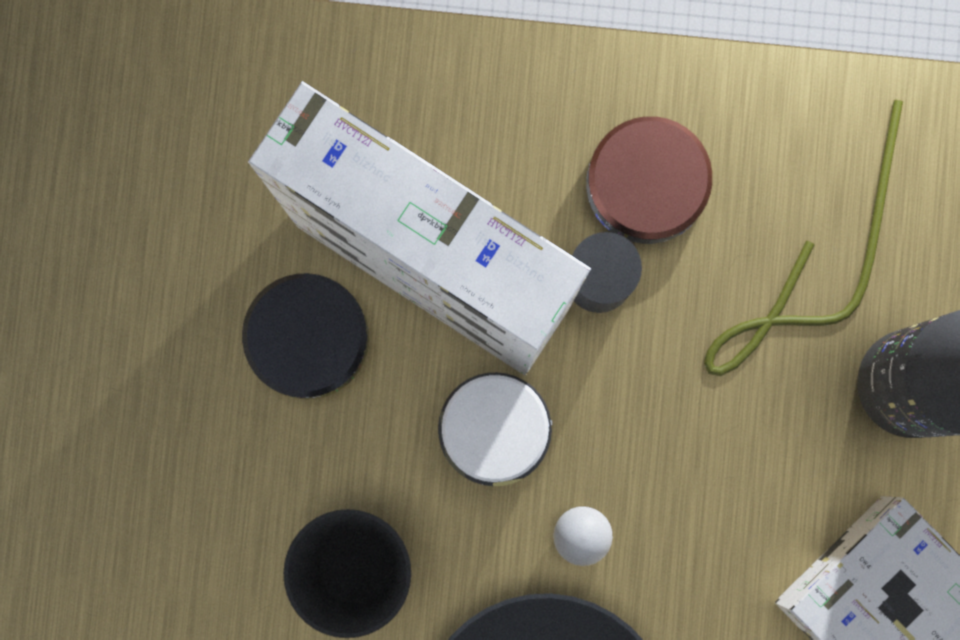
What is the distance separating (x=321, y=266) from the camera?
51.23 inches

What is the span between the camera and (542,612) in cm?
125.8

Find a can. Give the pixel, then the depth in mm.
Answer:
(305, 336), 1262 mm

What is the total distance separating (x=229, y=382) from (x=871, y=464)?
17.65 inches

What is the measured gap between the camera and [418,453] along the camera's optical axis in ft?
4.235

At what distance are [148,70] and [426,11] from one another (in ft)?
0.656

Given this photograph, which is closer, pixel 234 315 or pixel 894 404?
pixel 894 404

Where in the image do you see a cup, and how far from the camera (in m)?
(347, 573), 1.280 m

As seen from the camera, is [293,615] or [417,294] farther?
[293,615]

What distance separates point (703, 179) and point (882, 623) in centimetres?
31.8

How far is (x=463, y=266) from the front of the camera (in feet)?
3.347

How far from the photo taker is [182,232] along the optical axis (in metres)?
1.303

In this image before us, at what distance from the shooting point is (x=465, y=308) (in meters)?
1.051

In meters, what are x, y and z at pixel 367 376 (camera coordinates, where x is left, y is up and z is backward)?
(0.078, -0.039, -1.295)

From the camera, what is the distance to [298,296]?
4.149 feet

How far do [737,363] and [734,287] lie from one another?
0.177 ft

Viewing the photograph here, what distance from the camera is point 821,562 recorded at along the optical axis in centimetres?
126.4

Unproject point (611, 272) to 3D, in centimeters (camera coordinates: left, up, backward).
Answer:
(-8.6, 3.1, -122.7)

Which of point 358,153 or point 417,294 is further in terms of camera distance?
point 417,294
